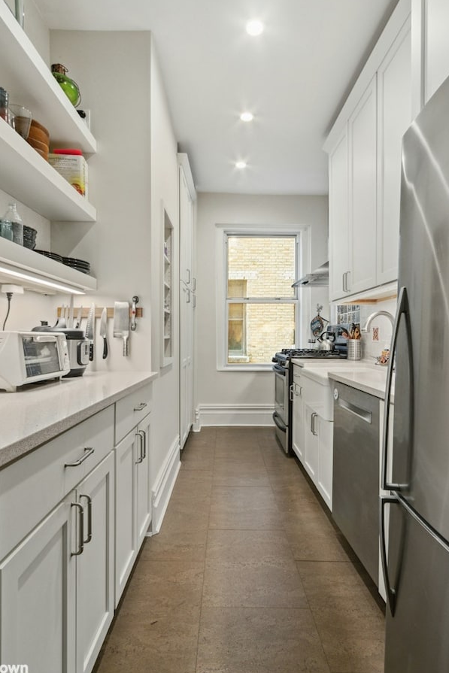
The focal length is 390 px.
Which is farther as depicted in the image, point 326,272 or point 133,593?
point 326,272

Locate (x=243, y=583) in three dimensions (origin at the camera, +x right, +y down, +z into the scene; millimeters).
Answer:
(84, 1105, 1713)

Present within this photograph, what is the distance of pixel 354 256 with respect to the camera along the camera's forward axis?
8.98 feet

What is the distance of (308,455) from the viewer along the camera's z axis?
9.19 ft

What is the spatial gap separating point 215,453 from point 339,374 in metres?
1.94

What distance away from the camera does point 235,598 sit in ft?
5.29

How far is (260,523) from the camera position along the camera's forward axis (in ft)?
7.44

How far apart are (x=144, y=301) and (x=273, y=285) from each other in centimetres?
303

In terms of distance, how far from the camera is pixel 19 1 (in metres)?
1.55

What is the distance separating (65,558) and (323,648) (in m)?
1.03

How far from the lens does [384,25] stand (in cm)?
225

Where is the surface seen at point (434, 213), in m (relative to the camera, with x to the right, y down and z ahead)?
(0.48, -0.28, 0.89)

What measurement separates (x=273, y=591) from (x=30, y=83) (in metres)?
2.40

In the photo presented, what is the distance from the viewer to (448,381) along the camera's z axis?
2.66 ft

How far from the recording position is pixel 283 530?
7.20ft

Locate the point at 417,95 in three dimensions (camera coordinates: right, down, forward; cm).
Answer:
(70, -88, 143)

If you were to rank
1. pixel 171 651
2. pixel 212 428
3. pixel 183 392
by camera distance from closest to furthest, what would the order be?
pixel 171 651
pixel 183 392
pixel 212 428

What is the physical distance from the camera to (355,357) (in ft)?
11.2

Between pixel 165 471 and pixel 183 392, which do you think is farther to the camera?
pixel 183 392

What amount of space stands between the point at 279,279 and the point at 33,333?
13.0 feet

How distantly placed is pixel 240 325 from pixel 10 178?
3.58 meters

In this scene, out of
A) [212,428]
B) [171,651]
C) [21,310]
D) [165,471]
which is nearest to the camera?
[171,651]

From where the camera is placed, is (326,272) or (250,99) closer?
(250,99)
